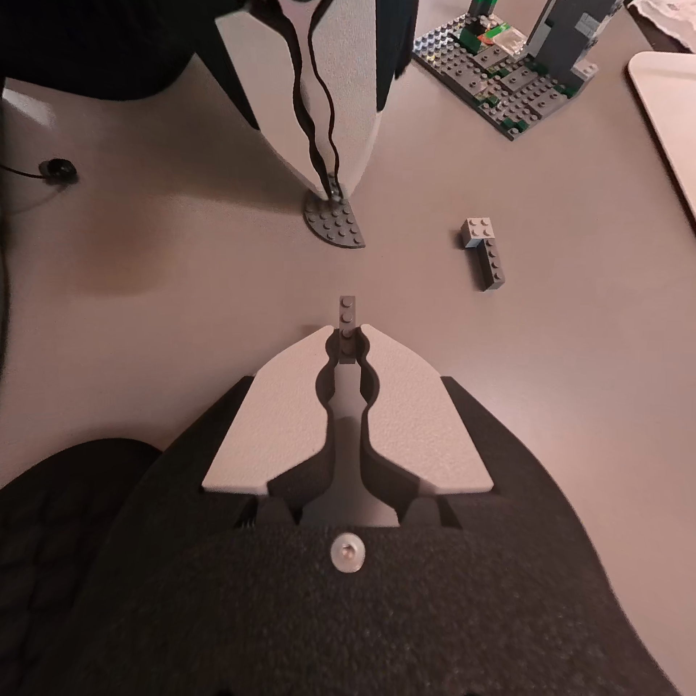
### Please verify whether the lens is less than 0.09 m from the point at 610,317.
no

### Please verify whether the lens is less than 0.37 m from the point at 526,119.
yes

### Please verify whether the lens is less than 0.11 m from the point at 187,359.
no

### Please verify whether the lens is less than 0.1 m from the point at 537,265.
no

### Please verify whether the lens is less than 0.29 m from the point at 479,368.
yes

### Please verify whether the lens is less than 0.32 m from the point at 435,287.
yes

